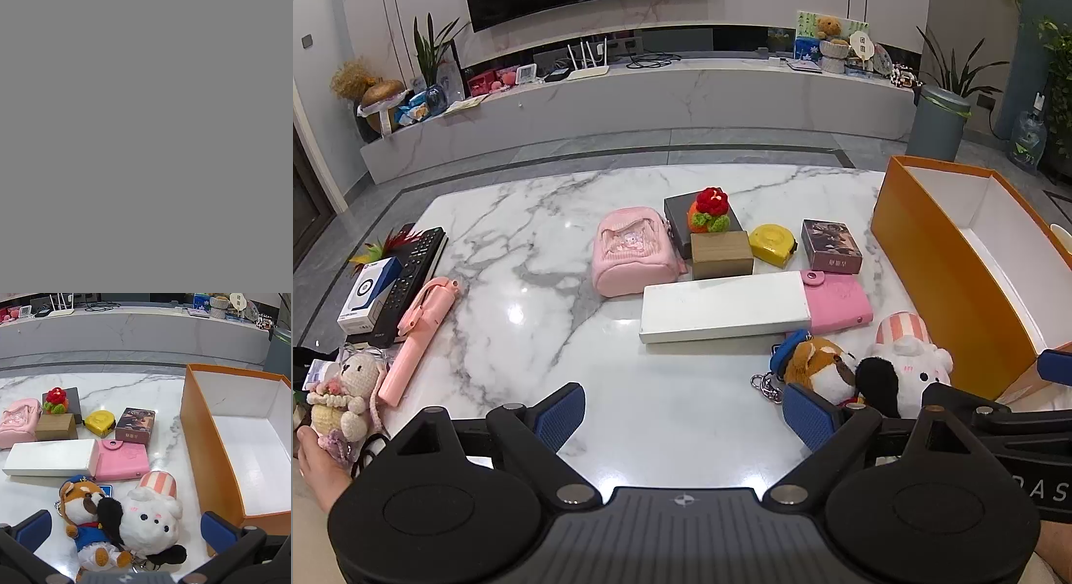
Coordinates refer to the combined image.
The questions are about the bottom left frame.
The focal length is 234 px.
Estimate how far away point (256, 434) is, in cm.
42.2
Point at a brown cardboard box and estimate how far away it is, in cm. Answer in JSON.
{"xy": [55, 427], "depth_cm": 35.5}
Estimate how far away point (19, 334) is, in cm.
153.0
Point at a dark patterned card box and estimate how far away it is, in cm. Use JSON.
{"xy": [135, 425], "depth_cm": 38.2}
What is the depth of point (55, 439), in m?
0.36
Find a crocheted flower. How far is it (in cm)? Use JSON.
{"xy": [55, 399], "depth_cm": 37.0}
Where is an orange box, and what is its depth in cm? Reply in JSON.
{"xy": [219, 465], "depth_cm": 24.8}
